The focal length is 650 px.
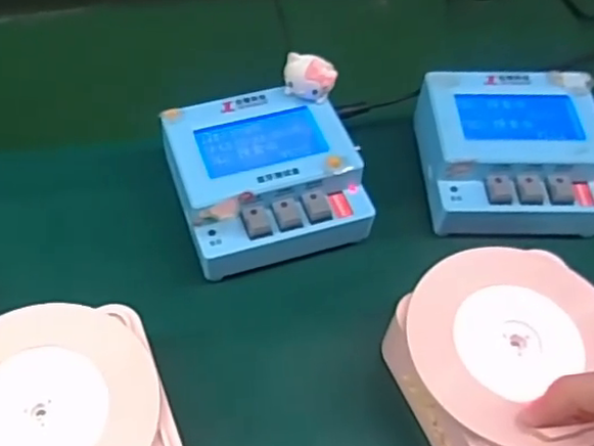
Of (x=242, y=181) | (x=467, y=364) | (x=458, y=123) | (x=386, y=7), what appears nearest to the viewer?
(x=467, y=364)

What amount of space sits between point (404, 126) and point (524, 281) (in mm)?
161

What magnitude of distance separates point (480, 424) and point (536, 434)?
22 mm

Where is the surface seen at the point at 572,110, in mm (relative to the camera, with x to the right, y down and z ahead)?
(167, -68, 407)

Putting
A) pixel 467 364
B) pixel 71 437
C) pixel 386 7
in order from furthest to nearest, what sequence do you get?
pixel 386 7 > pixel 467 364 > pixel 71 437

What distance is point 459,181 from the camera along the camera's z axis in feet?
1.277

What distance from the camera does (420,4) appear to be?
569 millimetres

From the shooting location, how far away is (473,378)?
0.296 metres

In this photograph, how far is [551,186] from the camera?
38.5 cm

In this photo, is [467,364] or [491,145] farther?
[491,145]

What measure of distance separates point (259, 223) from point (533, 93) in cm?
19.4

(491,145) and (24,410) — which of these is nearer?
(24,410)

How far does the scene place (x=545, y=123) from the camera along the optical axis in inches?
15.79

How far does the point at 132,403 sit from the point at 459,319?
15.5 centimetres

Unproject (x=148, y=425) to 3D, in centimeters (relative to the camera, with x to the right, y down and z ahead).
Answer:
(-6.3, 8.6, 27.4)

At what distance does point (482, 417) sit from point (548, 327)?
58mm

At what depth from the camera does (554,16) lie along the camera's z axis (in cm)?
57.4

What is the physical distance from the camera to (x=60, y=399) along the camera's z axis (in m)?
0.279

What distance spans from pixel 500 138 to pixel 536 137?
2.2 centimetres

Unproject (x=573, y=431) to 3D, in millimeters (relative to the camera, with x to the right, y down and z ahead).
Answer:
(115, 87, 279)

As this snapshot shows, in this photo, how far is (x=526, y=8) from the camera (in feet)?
1.892

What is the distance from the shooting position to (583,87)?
41.4 cm
